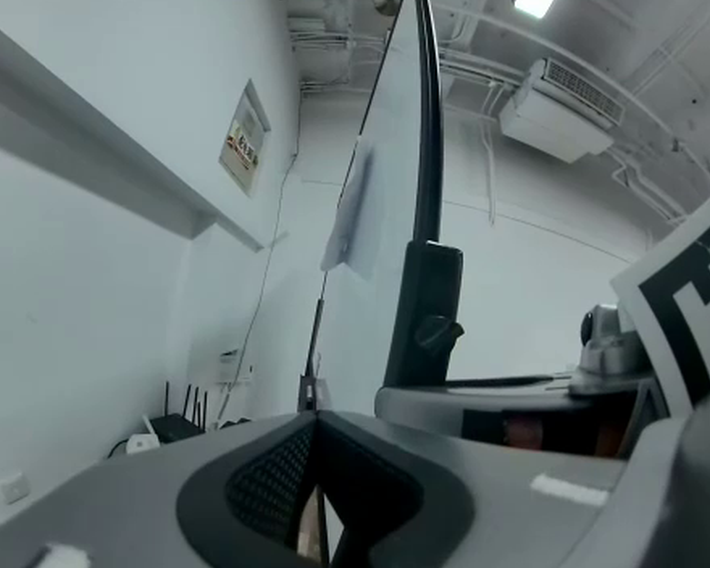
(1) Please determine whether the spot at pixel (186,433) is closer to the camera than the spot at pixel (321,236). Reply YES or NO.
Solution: YES
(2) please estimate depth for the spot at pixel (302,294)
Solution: Approximately 186.6 centimeters
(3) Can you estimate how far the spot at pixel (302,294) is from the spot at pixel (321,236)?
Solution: Approximately 49.6 centimeters
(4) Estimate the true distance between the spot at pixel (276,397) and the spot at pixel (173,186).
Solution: Approximately 163.7 centimeters
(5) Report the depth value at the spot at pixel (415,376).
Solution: Approximately 13.9 centimeters
